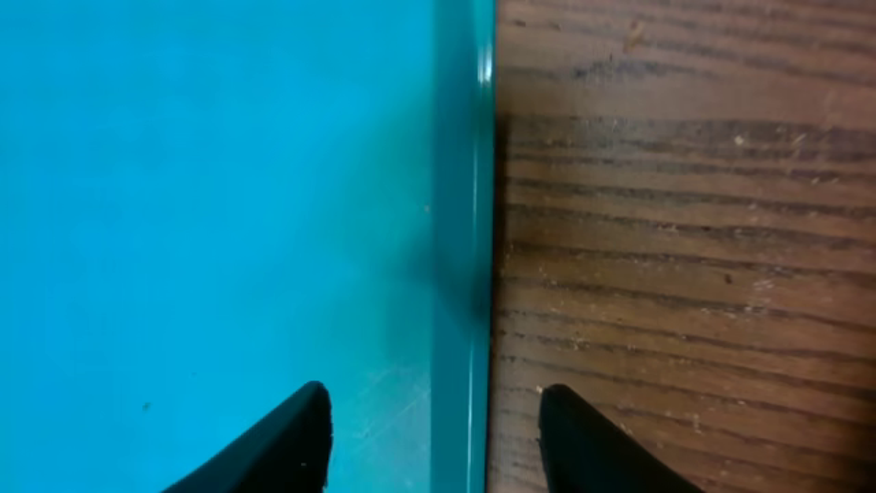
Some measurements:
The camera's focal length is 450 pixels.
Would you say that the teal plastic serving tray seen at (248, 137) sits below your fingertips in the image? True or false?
false
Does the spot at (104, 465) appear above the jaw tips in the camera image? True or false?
false
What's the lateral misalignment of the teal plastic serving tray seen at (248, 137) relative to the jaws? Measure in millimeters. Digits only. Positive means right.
-53
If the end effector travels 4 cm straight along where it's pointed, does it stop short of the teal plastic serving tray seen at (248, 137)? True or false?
true
